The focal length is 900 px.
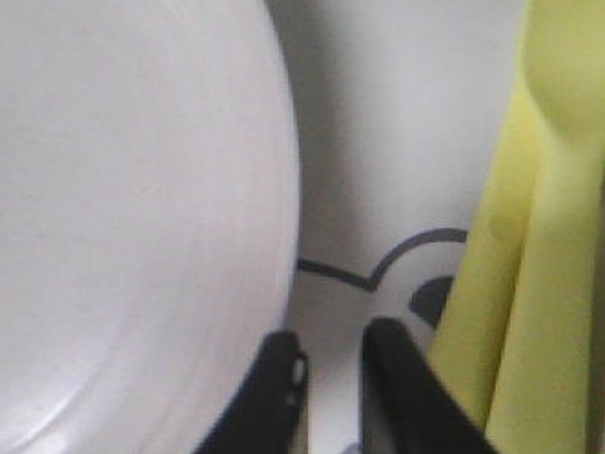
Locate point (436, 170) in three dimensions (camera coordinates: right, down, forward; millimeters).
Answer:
(28, -12, 183)

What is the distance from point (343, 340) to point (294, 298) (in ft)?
0.044

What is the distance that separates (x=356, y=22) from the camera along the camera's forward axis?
18.9cm

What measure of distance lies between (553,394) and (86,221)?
0.344 feet

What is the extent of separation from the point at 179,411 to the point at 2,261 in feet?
0.174

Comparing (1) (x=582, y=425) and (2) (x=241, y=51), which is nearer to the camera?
(1) (x=582, y=425)

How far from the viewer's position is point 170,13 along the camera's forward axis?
0.199m

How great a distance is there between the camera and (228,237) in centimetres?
19.3

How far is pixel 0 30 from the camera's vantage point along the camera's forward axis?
0.687ft

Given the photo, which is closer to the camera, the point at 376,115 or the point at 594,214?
the point at 594,214

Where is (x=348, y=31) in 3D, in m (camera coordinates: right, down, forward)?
(0.010, -0.042, 0.189)

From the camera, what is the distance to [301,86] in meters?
0.191

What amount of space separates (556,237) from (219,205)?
71 millimetres

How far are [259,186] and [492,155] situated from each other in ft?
0.163

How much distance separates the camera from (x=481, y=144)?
0.181 m

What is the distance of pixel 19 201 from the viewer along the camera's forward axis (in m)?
0.206

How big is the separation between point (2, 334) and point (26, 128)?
46 mm

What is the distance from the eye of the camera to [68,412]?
200mm

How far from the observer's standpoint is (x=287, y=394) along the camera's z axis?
0.096m

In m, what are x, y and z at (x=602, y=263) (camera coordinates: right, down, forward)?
(0.056, 0.007, 0.168)

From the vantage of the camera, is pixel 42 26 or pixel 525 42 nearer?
pixel 525 42
